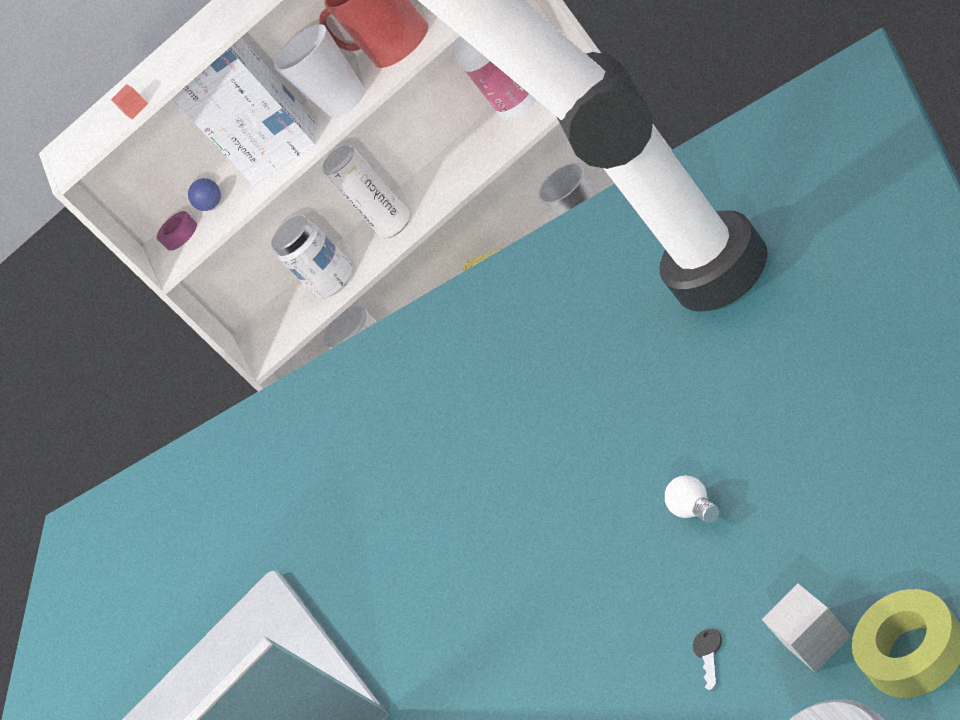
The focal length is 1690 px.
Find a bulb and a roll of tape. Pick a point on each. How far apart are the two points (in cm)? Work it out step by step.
Bulb: pixel (690, 499), depth ≈ 115.8 cm
Roll of tape: pixel (920, 662), depth ≈ 96.5 cm
Gap in the image plane ≈ 13.2 cm
Depth gap = 115.8 − 96.5 = 19.3 cm
Distance = √(gap in the image plane² + depth gap²) = √(13.2² + 19.3²) = 23.4 cm
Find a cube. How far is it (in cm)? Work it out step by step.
Pixel: (806, 627)
Edges: (780, 601), (833, 653)
Span in pixels = √((833 − 780)² + (653 − 601)²) = 74 px
Actual span ≈ 4.4 cm
Depth = focal length × actual span ÷ span in pixels = 1690 × 4.4 ÷ 74 = 100.5 cm
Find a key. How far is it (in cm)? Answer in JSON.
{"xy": [708, 653], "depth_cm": 108.6}
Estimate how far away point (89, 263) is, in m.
3.86
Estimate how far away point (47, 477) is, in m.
3.29
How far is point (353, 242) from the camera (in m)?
2.34
